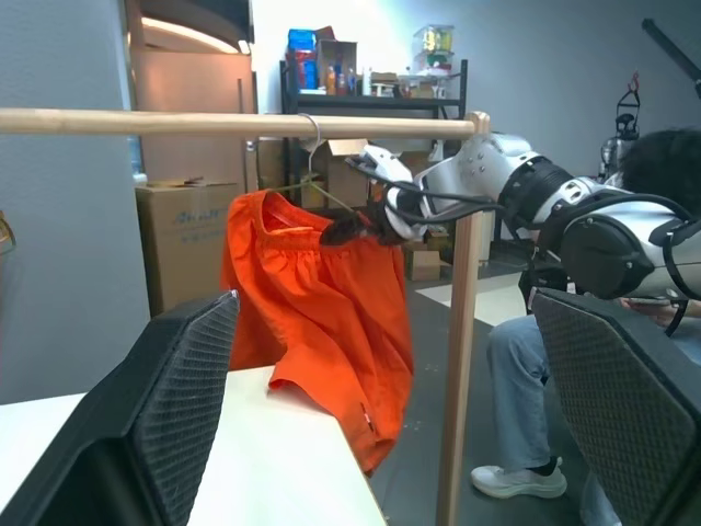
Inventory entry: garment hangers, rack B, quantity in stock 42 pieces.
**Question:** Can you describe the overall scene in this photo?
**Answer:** A pair of bright orange shorts hangs on a hanger from a wooden rail, with a white and black robot arm reaching towards it from the right. Black gripper fingers frame the bottom of the view, and a white tabletop is below the shorts. Behind are cardboard boxes, a dark shelf of supplies and a seated person in light blue jeans.

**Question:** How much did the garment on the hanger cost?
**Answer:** The photo doesn't show what the garment cost, so I can't tell.

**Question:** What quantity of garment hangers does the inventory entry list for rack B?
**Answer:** The entry lists 42 pieces.

**Question:** how much behind the pale wooden rail located at (164, 119) is the point at (309, 216)
Give it in centimetres. A rough figure will do. Format: JSON
**Answer:** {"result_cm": 11}

**Question:** What is the depth value of the point at (248, 406)? Give it in centimetres. A rough figure will do. Format: JSON
**Answer:** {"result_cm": 47}

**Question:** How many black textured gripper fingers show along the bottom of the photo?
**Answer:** Two black textured gripper fingers show along the bottom.

**Question:** Which is closer to the camera if you compare the point at (334, 504) and the point at (362, 167)? Format: JSON
**Answer:** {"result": "point at (334, 504)"}

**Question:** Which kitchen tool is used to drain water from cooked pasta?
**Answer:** A colander

